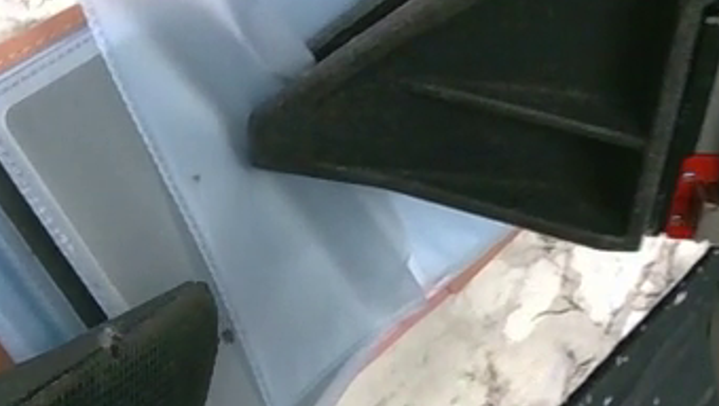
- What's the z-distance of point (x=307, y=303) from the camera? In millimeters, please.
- 206 mm from the camera.
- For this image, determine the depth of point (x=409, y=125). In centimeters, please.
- That's 18.1 cm.
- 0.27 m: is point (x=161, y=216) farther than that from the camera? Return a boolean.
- false
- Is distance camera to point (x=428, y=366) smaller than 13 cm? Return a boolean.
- false
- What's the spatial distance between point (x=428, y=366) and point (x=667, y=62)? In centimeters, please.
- That's roughly 11.9 cm.
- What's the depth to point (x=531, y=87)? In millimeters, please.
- Point (x=531, y=87) sits about 169 mm away.
